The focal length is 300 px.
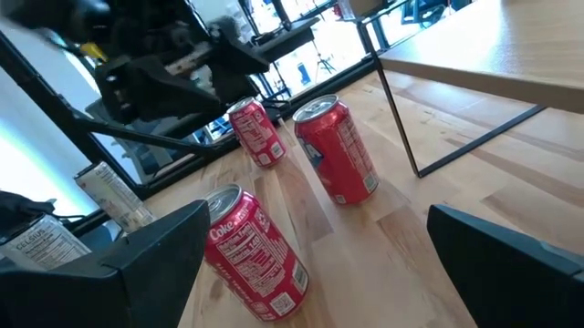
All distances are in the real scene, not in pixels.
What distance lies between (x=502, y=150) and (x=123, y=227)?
627mm

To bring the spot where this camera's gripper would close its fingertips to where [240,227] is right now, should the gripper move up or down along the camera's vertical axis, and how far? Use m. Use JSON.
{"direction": "down", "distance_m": 0.029}

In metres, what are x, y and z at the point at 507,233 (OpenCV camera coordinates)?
(0.058, 0.019, 0.082)

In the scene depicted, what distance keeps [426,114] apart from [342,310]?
325 millimetres

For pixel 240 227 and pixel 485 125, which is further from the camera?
pixel 485 125

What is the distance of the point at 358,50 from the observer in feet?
11.032

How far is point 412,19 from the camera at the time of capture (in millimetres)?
3397

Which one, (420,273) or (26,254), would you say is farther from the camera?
(26,254)

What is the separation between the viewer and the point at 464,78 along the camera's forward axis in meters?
0.177

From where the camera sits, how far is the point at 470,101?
0.425m

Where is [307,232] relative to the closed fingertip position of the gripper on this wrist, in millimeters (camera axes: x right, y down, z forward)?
(0, 63, 250)

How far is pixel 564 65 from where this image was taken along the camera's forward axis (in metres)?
0.134

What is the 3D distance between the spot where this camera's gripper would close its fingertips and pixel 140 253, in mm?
63

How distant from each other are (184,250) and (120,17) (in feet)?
1.035

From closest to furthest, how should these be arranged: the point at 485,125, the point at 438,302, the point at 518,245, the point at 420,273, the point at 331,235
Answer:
the point at 518,245 → the point at 438,302 → the point at 420,273 → the point at 331,235 → the point at 485,125

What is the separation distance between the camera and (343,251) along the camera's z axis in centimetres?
30.8

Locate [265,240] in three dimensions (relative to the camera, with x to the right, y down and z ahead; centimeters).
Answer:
(-2.6, 6.2, 24.5)

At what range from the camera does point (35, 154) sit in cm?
269.5

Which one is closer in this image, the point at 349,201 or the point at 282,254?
the point at 282,254

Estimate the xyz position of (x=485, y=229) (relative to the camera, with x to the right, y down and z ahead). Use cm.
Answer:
(5.4, 1.8, 8.5)

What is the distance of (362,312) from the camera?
0.245 metres

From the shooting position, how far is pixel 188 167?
2.563 ft

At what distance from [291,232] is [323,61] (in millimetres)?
3252

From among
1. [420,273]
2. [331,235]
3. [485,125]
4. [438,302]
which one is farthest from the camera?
[485,125]

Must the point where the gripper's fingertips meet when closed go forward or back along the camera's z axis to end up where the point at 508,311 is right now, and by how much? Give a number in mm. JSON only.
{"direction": "back", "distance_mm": 35}

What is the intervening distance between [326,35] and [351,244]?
132.05 inches

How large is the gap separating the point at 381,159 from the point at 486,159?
0.127 m
